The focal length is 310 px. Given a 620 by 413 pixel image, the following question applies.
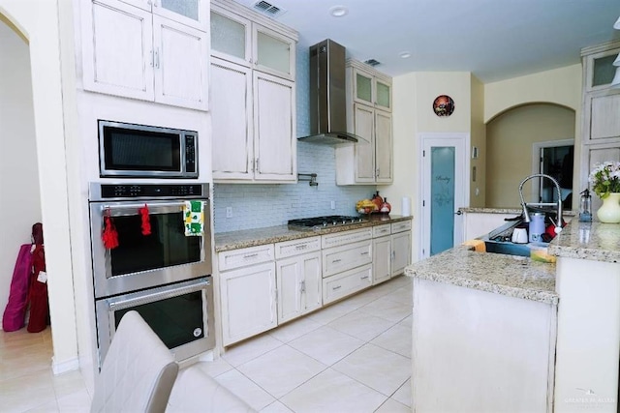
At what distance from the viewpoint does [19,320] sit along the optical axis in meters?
2.92

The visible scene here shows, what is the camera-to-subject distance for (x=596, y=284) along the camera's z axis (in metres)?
1.14

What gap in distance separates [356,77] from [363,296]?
2832 millimetres

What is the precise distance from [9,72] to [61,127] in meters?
1.48

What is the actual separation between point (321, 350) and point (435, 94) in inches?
153

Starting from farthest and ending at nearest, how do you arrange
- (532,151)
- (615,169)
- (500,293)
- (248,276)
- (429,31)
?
(532,151) > (429,31) > (248,276) > (615,169) > (500,293)

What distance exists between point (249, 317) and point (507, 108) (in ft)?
16.3

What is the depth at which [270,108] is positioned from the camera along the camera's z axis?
3.05 meters

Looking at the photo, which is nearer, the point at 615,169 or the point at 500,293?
the point at 500,293

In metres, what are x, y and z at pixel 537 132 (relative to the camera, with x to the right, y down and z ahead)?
(4.56, -1.48, 6.23)

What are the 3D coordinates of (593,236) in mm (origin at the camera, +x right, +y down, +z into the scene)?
(1260, 134, 1381)

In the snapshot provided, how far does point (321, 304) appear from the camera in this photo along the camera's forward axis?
325cm

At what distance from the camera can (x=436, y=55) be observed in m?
3.98

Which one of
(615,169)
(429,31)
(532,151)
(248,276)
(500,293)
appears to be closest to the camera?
(500,293)

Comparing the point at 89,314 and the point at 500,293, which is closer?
the point at 500,293

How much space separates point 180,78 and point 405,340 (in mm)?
2729

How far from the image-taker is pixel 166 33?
209 cm

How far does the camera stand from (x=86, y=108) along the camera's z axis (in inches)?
71.4

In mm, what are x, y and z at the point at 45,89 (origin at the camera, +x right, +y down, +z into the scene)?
(-1876, -830, 2199)

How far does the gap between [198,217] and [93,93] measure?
96 cm

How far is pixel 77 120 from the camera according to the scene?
6.08ft

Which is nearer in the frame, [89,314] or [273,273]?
[89,314]

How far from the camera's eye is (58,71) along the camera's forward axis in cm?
224
